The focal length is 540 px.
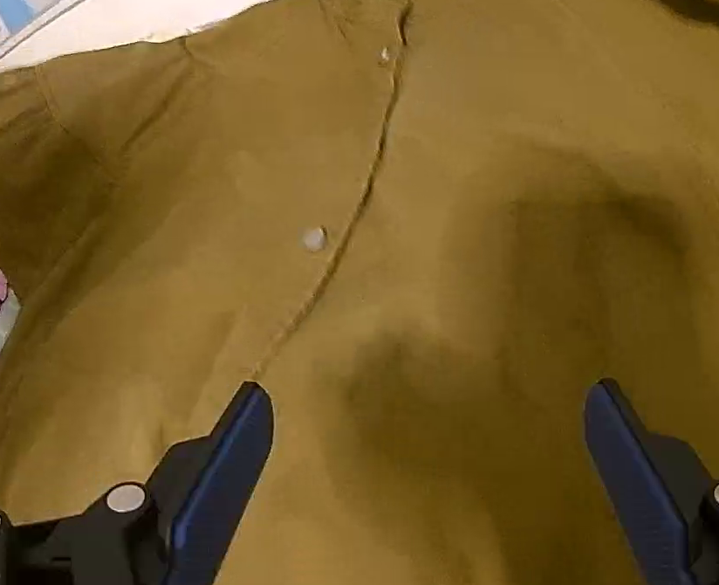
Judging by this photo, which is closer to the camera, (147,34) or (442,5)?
(442,5)

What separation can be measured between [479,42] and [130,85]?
0.822 feet

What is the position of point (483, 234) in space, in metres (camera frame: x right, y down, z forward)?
(0.051, -0.024, 0.217)

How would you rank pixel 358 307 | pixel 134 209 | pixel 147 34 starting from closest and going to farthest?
pixel 358 307, pixel 134 209, pixel 147 34

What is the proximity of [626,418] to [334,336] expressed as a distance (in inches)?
5.69

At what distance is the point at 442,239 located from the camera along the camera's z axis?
224 mm

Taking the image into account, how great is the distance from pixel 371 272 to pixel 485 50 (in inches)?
5.85

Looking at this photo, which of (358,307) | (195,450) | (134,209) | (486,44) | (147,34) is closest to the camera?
(195,450)

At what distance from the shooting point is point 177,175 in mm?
329

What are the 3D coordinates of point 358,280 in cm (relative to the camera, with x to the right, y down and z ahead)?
(-0.1, -0.5, 23.1)

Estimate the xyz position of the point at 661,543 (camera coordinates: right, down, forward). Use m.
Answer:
(0.044, 0.040, 0.066)

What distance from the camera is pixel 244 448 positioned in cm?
9.8

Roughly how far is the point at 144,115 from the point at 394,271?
24.8 centimetres

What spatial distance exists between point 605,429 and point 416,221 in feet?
0.510

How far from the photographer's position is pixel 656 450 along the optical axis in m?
0.079

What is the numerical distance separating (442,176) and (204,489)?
196 mm

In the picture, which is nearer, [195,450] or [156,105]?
[195,450]

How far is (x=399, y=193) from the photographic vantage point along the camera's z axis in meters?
0.252

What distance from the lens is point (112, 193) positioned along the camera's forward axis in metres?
0.344

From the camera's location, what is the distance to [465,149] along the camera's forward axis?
0.248 metres

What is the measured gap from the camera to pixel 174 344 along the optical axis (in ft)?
0.828

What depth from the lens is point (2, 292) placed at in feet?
1.336

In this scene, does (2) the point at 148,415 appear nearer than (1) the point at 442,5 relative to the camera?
Yes
